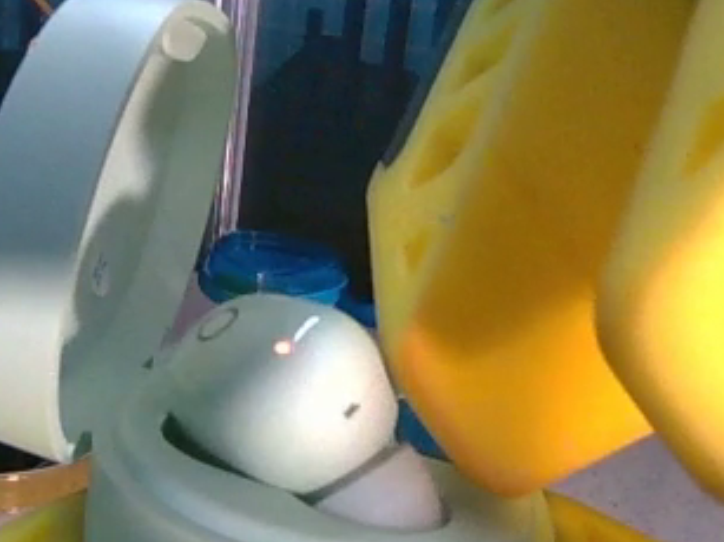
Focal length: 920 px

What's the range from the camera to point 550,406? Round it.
Estimated at 8 centimeters.
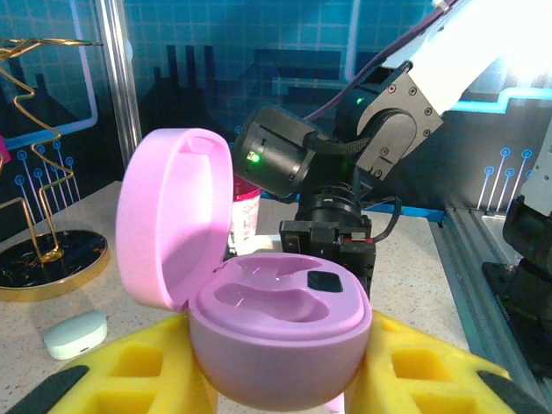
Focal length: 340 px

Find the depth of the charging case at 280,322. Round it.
It's about 6 centimeters away.
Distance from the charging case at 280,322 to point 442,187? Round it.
Approximately 73 centimeters.
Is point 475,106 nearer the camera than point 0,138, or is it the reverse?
Pretty sure it's point 0,138.
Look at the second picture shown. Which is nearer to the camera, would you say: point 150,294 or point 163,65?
The nearer one is point 150,294.
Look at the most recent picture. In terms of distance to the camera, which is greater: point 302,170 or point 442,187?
Point 442,187 is further away.
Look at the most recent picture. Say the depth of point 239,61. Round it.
It's roughly 70 centimeters from the lens.
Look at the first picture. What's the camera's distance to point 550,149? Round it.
About 8 centimeters from the camera.
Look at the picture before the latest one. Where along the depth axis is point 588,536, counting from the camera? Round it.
Roughly 8 centimeters.
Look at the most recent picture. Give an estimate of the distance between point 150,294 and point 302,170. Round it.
I'd say 23 centimeters.
